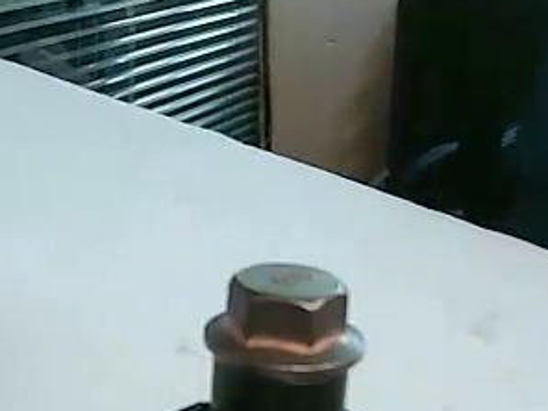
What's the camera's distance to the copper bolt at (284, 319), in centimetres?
Approx. 11.2cm.
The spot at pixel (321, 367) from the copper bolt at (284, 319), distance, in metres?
Approx. 0.008m.
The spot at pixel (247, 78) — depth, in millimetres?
Approx. 1220mm.
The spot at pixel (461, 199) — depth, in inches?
Approx. 28.1in.
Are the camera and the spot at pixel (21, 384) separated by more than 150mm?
Yes.
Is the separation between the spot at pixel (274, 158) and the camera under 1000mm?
Yes.
